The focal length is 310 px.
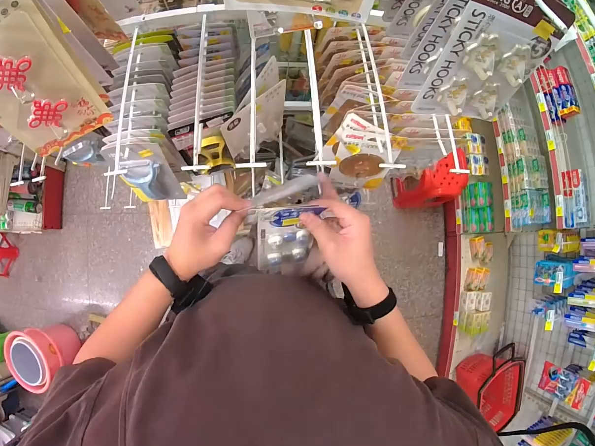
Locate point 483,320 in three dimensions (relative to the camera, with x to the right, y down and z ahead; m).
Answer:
(1.026, 0.517, 1.363)

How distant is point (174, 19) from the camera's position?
396 mm

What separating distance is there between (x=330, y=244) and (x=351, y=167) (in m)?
0.18

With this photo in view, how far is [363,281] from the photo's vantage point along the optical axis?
384 mm

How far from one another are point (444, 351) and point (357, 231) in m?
1.57

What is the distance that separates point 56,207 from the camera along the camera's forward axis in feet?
4.42

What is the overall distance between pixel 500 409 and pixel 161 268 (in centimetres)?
193.1

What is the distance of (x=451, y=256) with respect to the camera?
1.61 m

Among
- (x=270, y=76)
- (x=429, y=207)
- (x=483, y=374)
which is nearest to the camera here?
(x=270, y=76)

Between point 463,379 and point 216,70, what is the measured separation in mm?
1697

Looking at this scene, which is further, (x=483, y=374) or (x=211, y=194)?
(x=483, y=374)

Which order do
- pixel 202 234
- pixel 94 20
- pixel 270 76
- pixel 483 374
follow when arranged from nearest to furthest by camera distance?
1. pixel 94 20
2. pixel 202 234
3. pixel 270 76
4. pixel 483 374

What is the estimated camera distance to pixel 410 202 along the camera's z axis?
1596mm

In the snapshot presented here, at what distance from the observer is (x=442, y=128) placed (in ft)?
1.52

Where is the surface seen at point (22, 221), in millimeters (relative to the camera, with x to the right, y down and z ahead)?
(-1564, -3, 1216)

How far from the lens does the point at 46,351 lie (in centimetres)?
106.9

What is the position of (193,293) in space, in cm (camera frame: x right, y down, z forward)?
(-14.3, 10.0, 40.1)

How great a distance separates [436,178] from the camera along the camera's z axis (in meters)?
1.33

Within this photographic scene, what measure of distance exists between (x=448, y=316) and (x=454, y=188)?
741 millimetres

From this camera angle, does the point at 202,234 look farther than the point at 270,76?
No

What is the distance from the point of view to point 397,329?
15.06 inches

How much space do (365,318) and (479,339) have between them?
5.293 ft
